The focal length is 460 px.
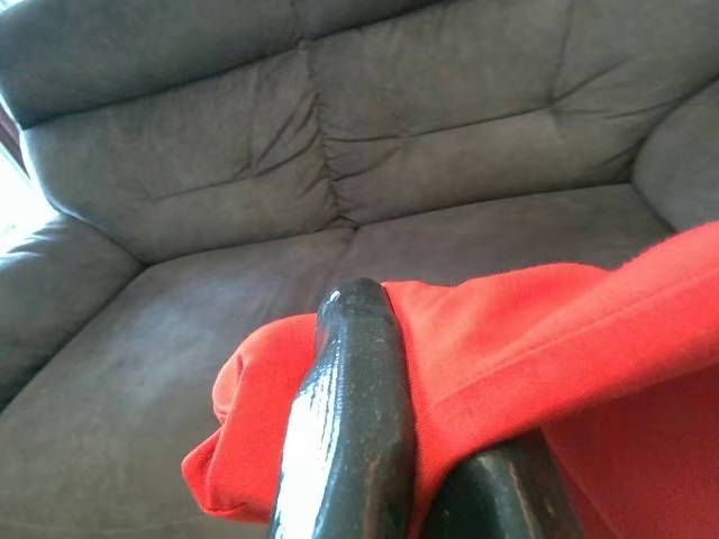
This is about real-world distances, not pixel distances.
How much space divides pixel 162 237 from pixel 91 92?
1.010ft

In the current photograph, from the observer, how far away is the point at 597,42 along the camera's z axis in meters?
0.643

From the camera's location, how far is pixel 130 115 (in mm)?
885

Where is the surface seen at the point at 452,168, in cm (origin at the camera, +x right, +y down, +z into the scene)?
(14.5, -16.2, 74.8)

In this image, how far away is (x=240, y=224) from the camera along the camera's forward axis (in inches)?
34.68

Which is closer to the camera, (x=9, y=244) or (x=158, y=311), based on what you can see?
(x=158, y=311)

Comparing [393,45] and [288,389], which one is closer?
[288,389]

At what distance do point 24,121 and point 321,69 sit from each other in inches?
26.78

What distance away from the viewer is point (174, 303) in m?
0.766

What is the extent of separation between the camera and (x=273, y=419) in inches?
3.15

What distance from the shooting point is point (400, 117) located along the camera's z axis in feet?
2.480

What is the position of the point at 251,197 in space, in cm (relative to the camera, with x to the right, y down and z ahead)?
(-21.5, -13.4, 86.8)

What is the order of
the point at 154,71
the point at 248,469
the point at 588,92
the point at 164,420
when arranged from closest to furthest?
1. the point at 248,469
2. the point at 164,420
3. the point at 588,92
4. the point at 154,71

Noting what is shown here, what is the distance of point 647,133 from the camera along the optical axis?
661mm

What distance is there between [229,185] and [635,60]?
694 mm

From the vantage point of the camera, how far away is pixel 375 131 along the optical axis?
780 mm

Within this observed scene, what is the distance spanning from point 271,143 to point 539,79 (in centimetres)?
46.6

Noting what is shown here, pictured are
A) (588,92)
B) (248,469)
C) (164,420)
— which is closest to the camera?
(248,469)

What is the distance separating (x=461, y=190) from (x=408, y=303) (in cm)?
70.2

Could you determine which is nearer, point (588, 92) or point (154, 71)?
point (588, 92)

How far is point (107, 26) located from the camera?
0.809 metres

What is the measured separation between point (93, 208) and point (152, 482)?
2.132 feet

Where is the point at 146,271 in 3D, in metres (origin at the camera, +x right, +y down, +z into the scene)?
(-0.452, 0.008, 0.942)
